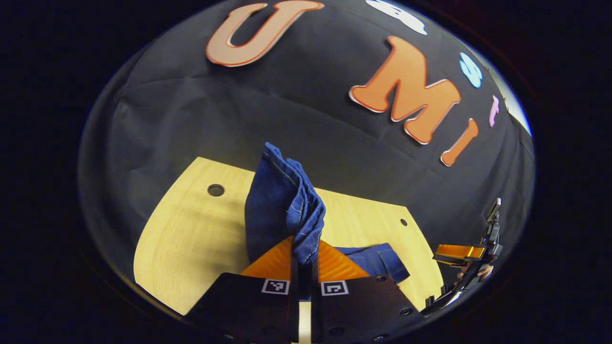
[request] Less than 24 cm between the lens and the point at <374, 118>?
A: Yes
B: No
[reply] B
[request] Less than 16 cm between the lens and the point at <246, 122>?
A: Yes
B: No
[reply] B
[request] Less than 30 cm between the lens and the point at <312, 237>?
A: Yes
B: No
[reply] A
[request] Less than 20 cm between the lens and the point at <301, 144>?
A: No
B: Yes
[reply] A
